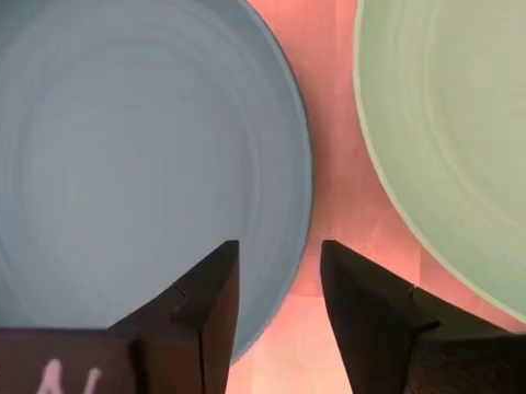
Question: From the camera's view, to reach the blue plate @ (121, 157), which way must the green plate @ (477, 69) travel horizontally?
A: right
B: left
Answer: B

Question: In the image, to move the blue plate @ (121, 157) to the green plate @ (477, 69), is the direction down or up?
A: up
B: down
Answer: A

Question: Is advancing the gripper 6.8 centimeters enough to take its fingertips past the green plate @ (477, 69)?
A: No
B: Yes
Answer: A

Question: If the gripper travels 7.1 centimeters the way it's pointing, do its fingertips pass the point level with the blue plate @ (121, 157)?
A: Yes
B: No
Answer: B

